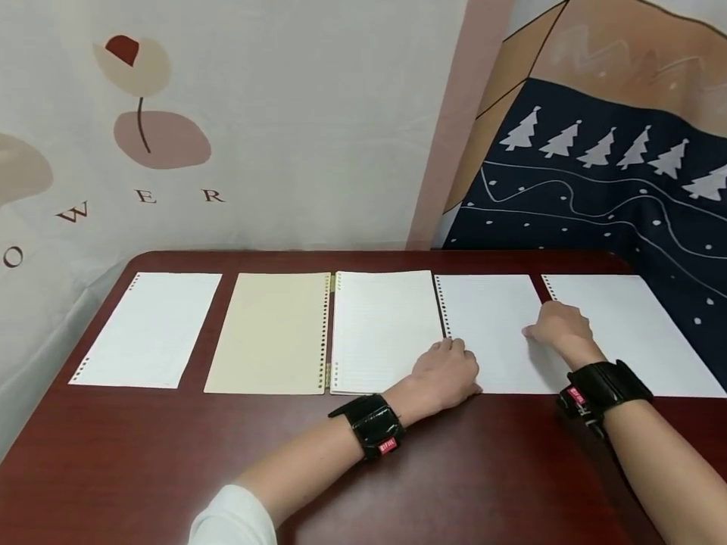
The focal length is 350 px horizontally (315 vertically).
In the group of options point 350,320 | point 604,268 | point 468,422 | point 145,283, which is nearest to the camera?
point 468,422

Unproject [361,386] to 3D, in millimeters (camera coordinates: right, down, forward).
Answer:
(-3, 189, 527)

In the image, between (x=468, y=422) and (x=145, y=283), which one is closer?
(x=468, y=422)

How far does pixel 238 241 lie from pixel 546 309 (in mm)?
574

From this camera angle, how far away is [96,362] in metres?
0.546

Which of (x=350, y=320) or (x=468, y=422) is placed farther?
(x=350, y=320)

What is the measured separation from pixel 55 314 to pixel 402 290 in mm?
608

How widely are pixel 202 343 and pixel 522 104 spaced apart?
0.639 m

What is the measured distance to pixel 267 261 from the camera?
709 millimetres

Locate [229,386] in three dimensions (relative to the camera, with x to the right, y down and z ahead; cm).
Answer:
(-20.3, 19.0, 51.9)

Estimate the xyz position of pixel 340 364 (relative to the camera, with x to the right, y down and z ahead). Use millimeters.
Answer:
(-36, 159, 549)

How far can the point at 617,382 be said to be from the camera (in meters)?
0.407

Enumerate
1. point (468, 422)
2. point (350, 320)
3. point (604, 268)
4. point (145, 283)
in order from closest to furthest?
point (468, 422), point (350, 320), point (145, 283), point (604, 268)

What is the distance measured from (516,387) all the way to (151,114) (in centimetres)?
69.3

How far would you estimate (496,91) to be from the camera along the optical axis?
0.489 m

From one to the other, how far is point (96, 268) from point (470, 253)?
0.750 meters

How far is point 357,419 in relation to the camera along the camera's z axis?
15.66 inches

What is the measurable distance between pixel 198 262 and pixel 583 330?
67.3 cm

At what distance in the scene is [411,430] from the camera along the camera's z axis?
1.631 ft

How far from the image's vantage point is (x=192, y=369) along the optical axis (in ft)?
1.785

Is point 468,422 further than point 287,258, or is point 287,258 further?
point 287,258

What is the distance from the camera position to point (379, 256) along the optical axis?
743 mm

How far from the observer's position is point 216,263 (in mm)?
704
